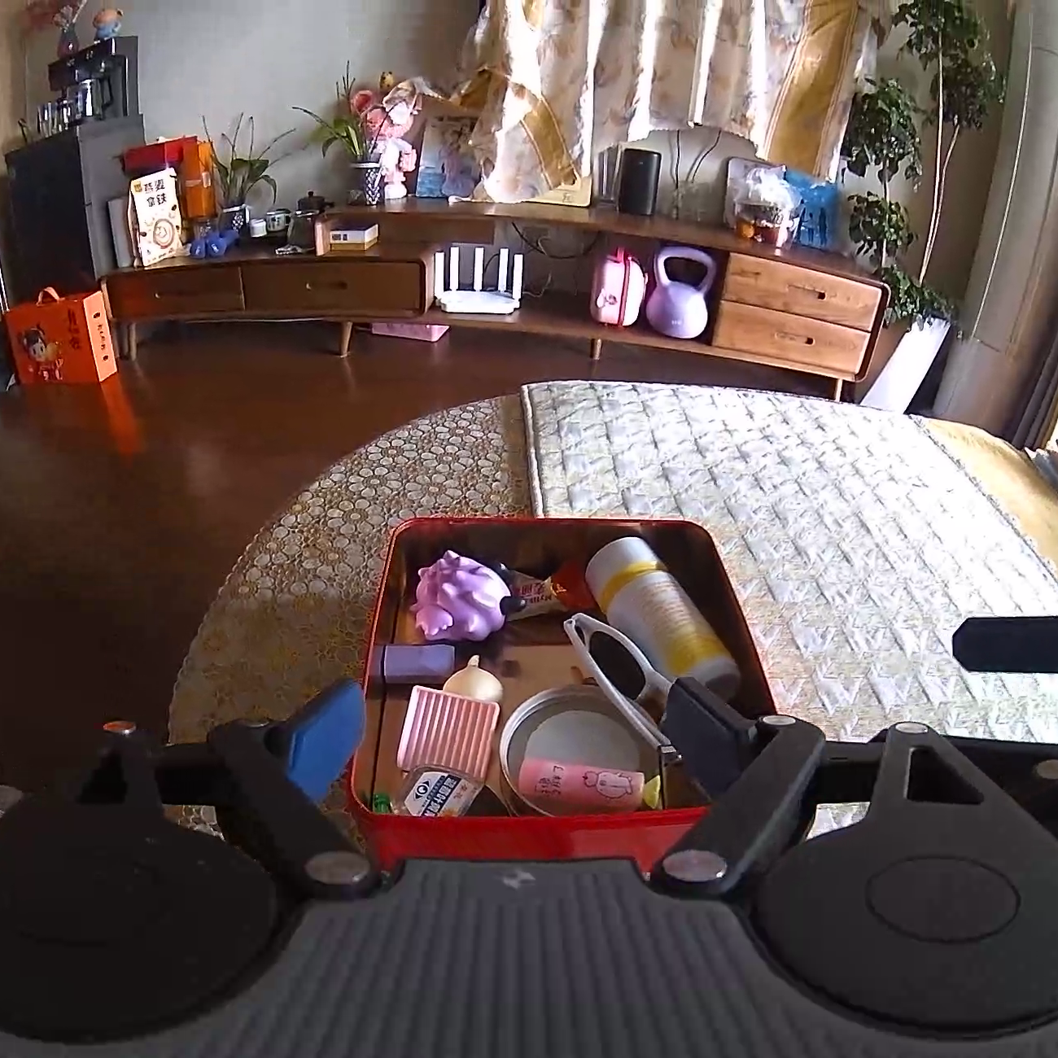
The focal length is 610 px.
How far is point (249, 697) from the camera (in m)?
0.311
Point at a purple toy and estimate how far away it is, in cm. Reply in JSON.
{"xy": [457, 603], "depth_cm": 31.3}
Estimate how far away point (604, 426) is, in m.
0.536
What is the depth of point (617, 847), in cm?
22.2
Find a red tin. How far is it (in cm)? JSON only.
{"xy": [525, 836], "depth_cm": 21.4}
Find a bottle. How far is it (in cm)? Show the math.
Location: (656, 607)
Edge pixels: (636, 646), (692, 602)
Apparent size = √((692 − 636)² + (646 − 602)²) = 71 px
Real size ≈ 3.7 cm
Distance from the camera = focal length × real size ÷ apparent size = 610 × 3.7 ÷ 71 = 31.8 cm
